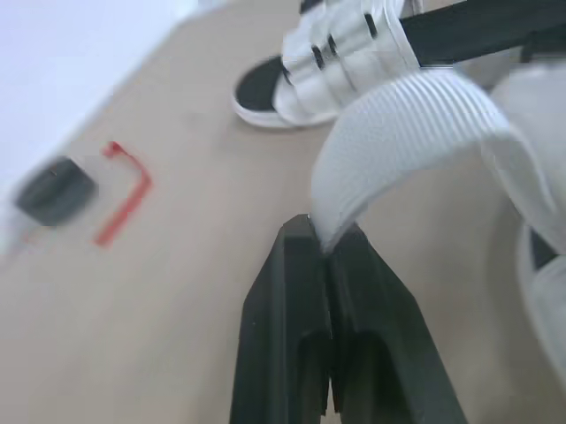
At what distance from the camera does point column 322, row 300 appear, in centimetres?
6.1 cm
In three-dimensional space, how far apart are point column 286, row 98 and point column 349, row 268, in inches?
7.9 in
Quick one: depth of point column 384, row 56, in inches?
8.2 in
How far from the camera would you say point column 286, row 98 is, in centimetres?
24.6 cm
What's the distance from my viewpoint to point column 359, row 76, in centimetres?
21.9 cm
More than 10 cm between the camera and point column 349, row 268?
nope
